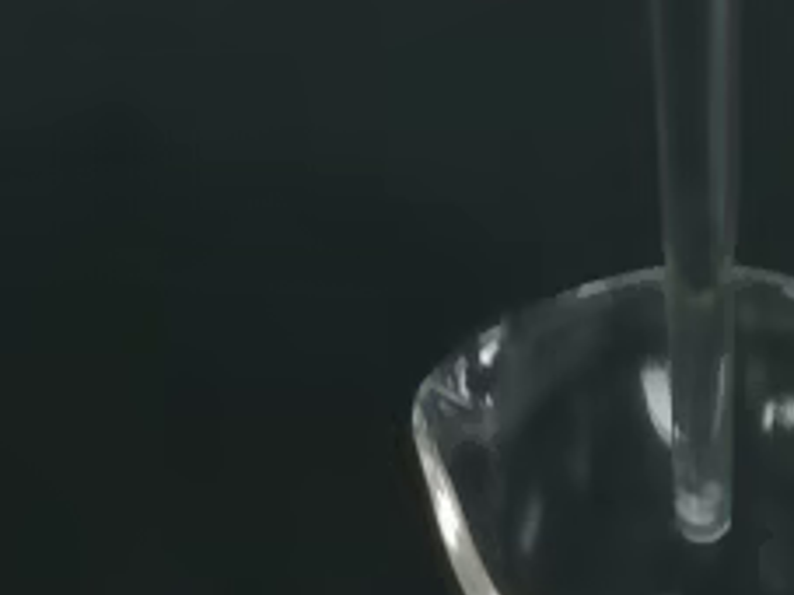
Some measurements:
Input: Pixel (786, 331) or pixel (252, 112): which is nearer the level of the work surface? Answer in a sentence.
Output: Pixel (252, 112) is lower.
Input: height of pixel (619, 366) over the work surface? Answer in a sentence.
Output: It's 8.3 centimeters up.
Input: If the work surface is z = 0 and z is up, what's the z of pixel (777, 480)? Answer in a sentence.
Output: Its height is 6.2 centimeters.
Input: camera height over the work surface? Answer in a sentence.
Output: It's 33.3 centimeters up.
